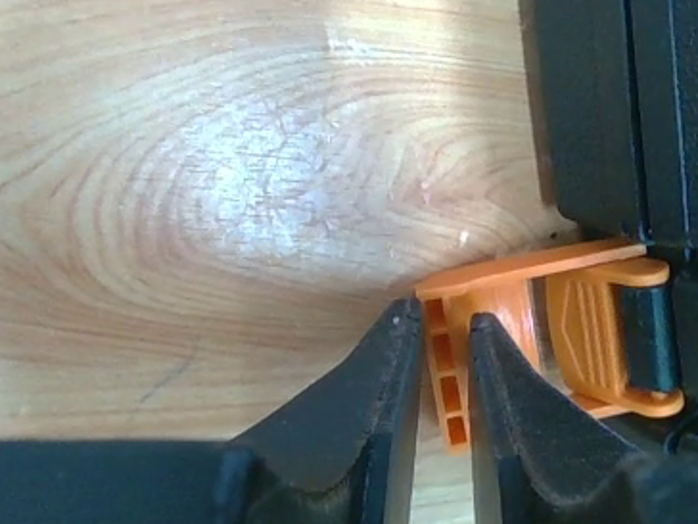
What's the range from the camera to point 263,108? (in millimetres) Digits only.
133
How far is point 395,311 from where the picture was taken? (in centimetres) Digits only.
13.9
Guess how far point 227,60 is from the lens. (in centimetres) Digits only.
12.9
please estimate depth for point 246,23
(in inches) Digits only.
5.1
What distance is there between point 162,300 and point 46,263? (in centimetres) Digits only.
1.9
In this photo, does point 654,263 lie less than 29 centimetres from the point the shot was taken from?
Yes
